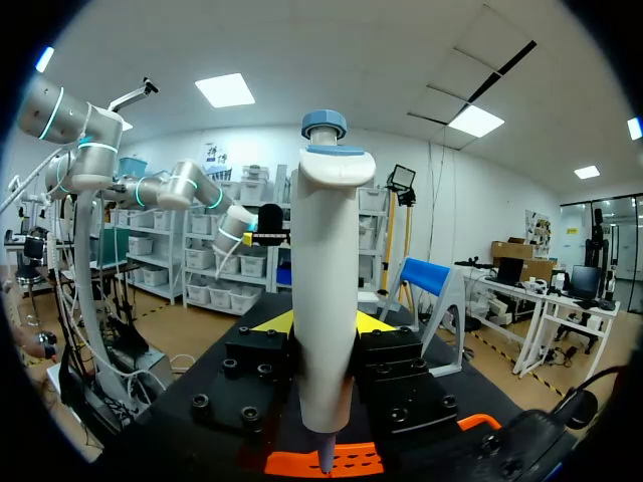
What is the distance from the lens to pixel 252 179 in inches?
88.98

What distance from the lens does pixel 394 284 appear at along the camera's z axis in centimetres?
66.4

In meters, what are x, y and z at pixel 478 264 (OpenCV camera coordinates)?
(1.786, 0.345, 1.998)

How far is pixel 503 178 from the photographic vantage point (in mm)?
2781

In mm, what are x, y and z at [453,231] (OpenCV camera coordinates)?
(1892, -54, 2745)

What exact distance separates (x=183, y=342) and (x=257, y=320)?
1.462m

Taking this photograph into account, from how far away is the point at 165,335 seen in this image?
142.1 centimetres

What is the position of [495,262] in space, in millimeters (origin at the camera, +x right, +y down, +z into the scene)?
(2795, 453, 2647)

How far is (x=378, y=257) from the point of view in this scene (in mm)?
2616

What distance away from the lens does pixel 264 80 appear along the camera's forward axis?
1.742m

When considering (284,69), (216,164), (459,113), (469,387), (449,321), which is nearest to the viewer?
(469,387)

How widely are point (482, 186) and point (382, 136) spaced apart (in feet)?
6.263

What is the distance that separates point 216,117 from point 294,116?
3.882 feet

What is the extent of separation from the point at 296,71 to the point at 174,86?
4.902 feet

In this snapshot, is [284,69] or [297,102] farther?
[297,102]

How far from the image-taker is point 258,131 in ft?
8.978

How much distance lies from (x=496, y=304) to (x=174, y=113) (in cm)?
540.0

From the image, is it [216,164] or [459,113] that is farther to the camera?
[216,164]

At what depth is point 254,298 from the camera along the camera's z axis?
7.205 ft

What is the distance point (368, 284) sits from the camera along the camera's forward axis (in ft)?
7.637

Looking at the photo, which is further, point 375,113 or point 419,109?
point 375,113

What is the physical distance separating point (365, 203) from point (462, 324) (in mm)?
1927

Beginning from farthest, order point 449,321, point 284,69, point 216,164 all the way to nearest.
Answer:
1. point 216,164
2. point 449,321
3. point 284,69
